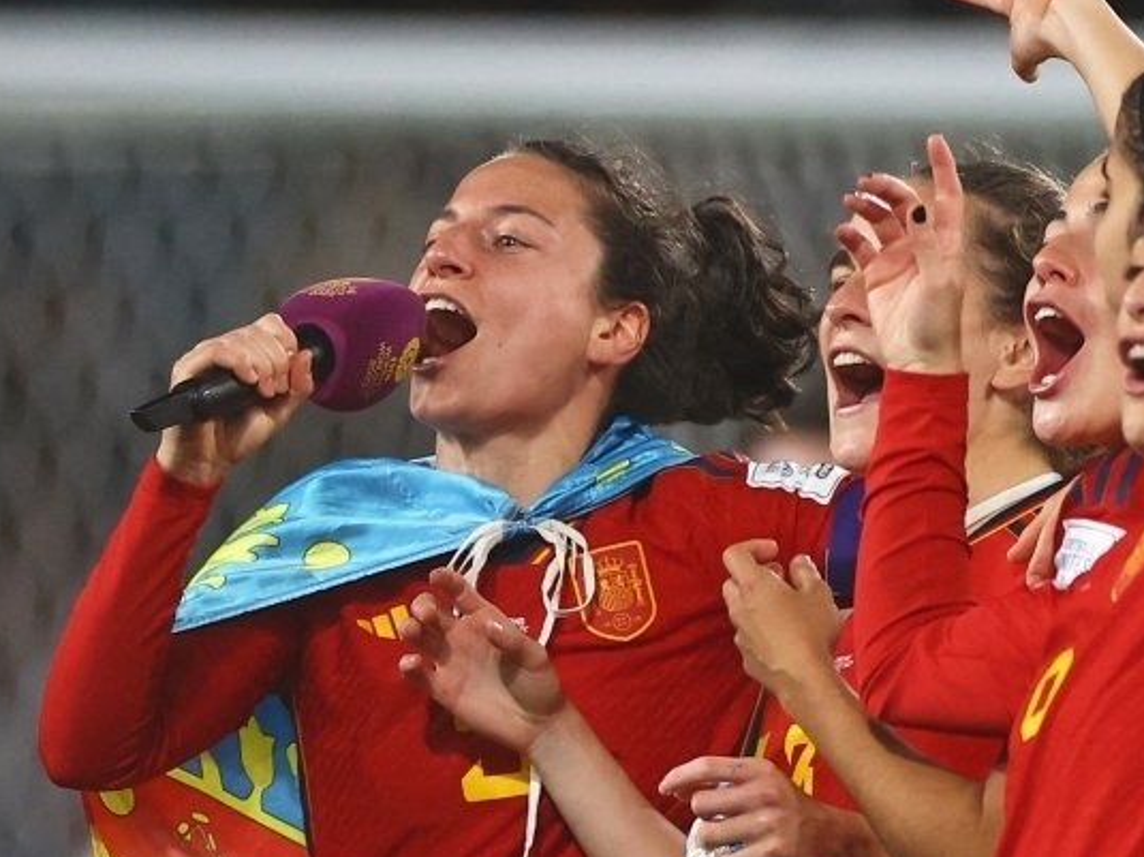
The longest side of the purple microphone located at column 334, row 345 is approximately 0.8 feet.
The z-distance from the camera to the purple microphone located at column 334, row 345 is 10.5 feet.
